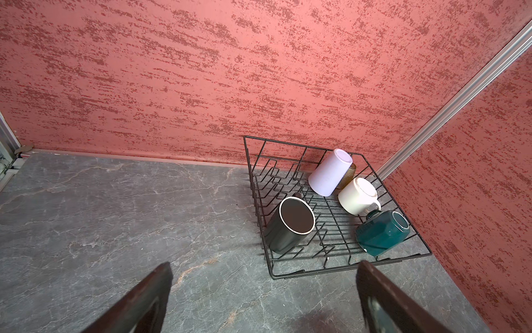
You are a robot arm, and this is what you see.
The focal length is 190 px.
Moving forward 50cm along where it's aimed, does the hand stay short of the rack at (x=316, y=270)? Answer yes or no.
No.
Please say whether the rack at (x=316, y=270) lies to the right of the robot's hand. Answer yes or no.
Yes.
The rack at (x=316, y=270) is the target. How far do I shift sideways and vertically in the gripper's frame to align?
12.7cm right; 31.3cm down.
